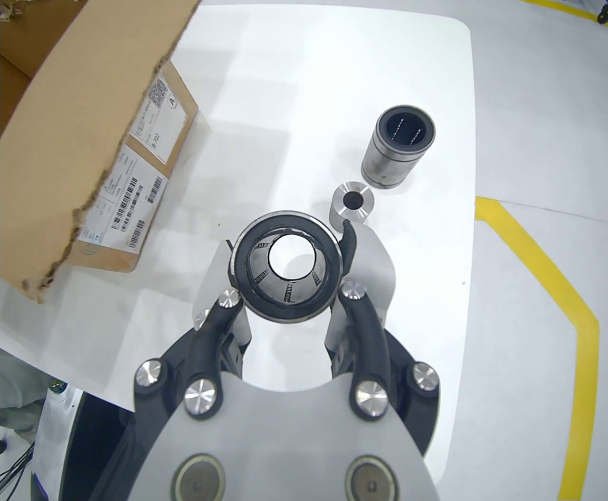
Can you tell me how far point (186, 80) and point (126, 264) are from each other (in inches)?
10.71

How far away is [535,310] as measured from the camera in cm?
72.5

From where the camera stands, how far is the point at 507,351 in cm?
70.4

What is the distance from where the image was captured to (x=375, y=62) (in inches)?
11.47

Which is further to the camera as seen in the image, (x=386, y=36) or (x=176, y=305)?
(x=386, y=36)

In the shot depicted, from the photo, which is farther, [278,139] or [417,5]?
[417,5]

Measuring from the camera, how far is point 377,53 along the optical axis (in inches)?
11.59

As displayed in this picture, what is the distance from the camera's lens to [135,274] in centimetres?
26.2

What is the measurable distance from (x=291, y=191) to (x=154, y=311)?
0.207m

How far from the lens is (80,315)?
0.257 meters

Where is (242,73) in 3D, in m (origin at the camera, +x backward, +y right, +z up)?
(-0.310, -0.078, 0.238)

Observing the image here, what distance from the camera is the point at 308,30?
31.6 cm

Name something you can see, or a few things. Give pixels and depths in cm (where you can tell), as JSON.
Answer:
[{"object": "ring-shaped linear bearing", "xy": [287, 271]}, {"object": "larger linear bearing", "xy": [397, 145], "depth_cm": 18.9}, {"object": "small metal cylinder", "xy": [351, 204], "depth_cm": 21.2}]

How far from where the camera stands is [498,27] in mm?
1075

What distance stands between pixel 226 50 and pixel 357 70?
19.9 centimetres

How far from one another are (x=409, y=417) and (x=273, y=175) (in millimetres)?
255

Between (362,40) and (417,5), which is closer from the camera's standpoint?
(362,40)

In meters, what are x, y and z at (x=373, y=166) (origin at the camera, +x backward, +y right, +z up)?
(-0.225, 0.077, 0.076)
